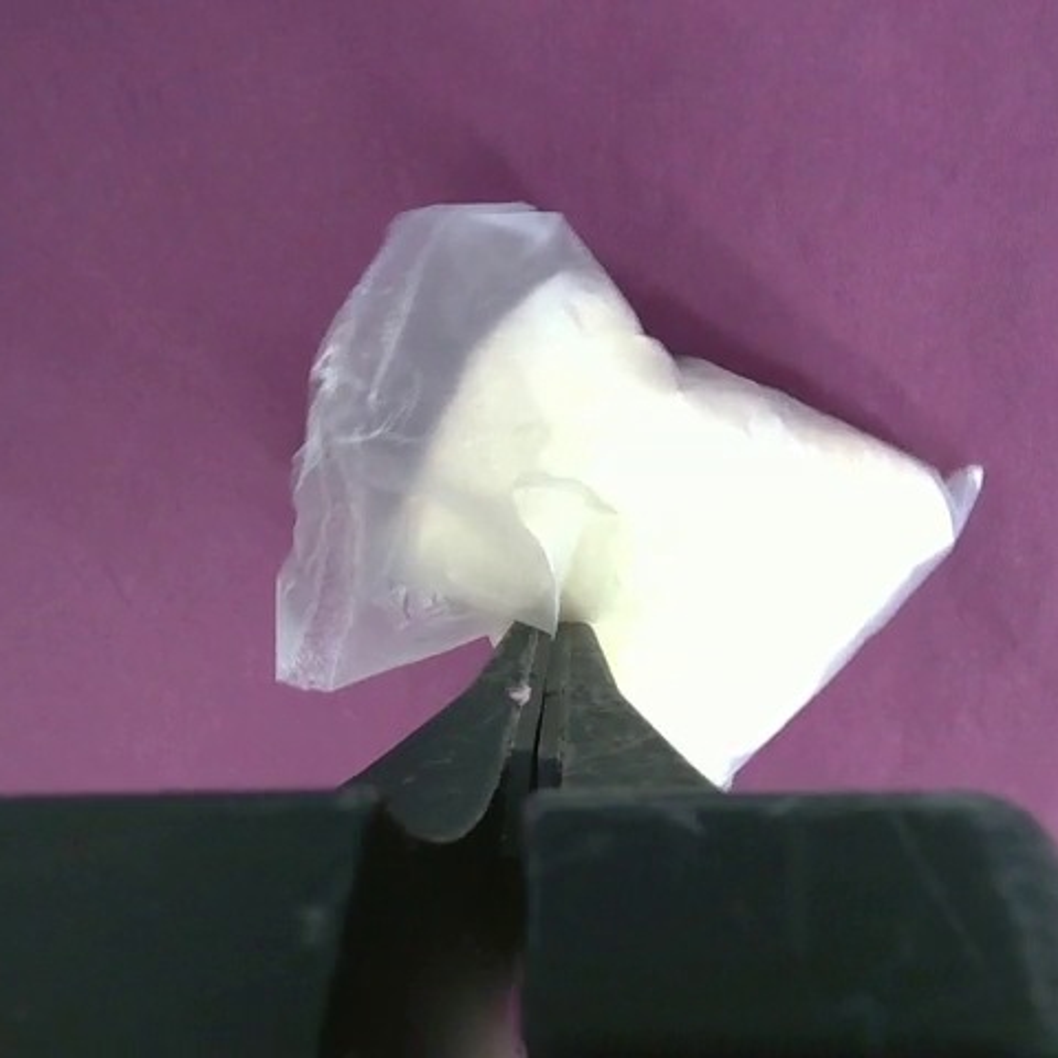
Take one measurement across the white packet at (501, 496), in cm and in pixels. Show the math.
Physical size: about 11.3 cm
Edge pixels: (313, 383), (819, 688)
Apparent size = sqrt((819 - 313)^2 + (688 - 383)^2) = 591 px
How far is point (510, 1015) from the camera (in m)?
0.075
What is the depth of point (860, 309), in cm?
15.3
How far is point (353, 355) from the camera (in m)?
0.148
